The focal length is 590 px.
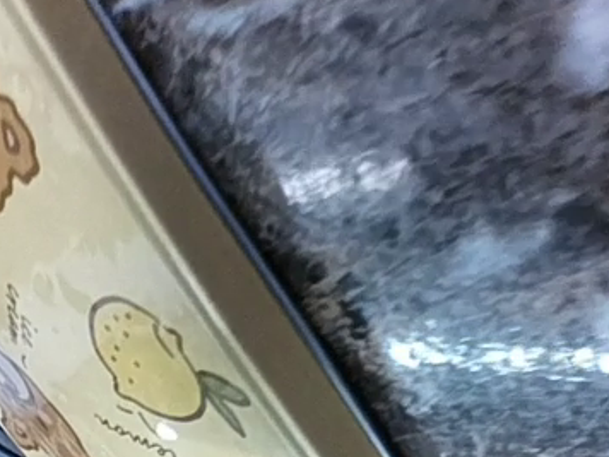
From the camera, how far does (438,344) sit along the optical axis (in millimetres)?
77

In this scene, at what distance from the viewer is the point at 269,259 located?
0.087 meters

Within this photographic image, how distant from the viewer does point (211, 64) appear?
0.243ft

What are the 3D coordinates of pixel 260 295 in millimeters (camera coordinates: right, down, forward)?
(-6, 10, 85)

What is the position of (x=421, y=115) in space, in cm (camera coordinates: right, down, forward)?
(1.3, -1.2, 6.2)

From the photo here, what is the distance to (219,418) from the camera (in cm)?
9.6

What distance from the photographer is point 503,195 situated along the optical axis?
0.062 meters

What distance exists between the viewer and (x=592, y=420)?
0.226ft

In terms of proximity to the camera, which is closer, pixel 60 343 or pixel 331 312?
pixel 331 312

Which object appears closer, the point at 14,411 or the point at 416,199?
the point at 416,199

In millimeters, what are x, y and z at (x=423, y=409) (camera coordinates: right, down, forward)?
(18, 28, 85)

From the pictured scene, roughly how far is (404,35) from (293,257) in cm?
3.7

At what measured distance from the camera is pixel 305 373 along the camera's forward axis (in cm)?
8.7

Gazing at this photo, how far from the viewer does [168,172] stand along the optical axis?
8.0 centimetres

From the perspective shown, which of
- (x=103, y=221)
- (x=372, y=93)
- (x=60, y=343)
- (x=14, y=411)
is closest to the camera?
(x=372, y=93)

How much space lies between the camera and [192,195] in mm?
82

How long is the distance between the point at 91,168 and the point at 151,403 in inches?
1.99

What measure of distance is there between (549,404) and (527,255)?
0.92 inches

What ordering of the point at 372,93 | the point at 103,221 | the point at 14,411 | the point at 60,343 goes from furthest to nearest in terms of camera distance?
the point at 14,411, the point at 60,343, the point at 103,221, the point at 372,93

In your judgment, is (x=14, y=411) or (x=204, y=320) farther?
(x=14, y=411)

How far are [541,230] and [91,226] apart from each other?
0.065 m
